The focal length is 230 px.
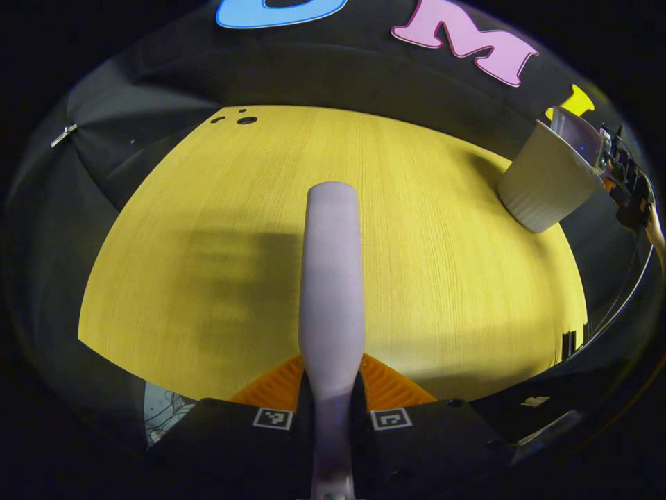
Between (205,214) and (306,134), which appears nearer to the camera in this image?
(205,214)

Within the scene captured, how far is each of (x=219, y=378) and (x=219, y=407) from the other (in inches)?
6.17

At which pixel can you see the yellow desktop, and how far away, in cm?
(444, 278), 27.1 cm

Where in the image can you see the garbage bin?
(541, 187)

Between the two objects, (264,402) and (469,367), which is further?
(469,367)

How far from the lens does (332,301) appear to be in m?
0.110

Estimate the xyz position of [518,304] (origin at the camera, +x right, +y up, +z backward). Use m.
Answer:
(0.305, -0.099, -0.259)

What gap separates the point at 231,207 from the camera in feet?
0.958

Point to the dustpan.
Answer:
(576, 132)

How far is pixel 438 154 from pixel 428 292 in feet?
1.305

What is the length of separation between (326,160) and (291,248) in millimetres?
211

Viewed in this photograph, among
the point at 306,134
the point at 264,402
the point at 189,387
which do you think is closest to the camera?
the point at 264,402

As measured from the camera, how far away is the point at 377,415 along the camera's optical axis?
6.1cm

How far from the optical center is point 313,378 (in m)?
0.095

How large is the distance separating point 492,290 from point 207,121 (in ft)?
2.516

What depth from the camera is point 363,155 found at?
15.59 inches

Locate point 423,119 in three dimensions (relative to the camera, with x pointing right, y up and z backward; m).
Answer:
(0.258, 0.424, -0.494)

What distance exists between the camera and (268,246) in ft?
0.872

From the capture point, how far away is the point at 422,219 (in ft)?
1.058

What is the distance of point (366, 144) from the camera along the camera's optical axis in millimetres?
421
